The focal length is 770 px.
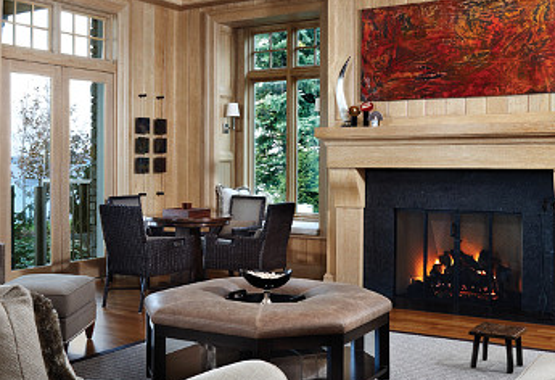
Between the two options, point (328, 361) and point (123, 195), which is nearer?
point (328, 361)

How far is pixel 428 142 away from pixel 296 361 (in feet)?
9.08

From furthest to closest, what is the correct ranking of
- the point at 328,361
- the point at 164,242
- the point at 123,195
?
the point at 123,195 > the point at 164,242 > the point at 328,361

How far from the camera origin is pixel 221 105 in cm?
833

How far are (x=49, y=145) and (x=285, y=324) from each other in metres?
4.24

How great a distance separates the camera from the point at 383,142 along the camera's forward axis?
6.42 metres

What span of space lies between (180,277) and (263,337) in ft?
12.8

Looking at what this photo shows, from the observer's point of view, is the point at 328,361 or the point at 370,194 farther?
the point at 370,194

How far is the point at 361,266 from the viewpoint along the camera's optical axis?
6.73 m

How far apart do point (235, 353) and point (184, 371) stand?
0.34 meters

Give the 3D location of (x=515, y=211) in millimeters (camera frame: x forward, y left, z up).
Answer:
(6043, -1843, -167)

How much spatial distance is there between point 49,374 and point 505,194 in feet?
16.1

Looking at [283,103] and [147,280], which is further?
[283,103]

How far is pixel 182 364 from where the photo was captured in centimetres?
381

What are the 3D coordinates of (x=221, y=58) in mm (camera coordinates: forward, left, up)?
(8280, 607, 1413)

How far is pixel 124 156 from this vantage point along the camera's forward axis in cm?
762

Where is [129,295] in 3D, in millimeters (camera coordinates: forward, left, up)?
(6607, 1269, -902)

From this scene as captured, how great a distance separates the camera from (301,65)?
27.0 ft

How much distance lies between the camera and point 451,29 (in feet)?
20.4

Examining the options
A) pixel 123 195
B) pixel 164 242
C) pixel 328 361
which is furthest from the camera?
pixel 123 195

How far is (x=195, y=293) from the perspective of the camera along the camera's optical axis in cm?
377

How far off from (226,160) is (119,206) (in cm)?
256

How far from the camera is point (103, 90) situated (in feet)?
24.4
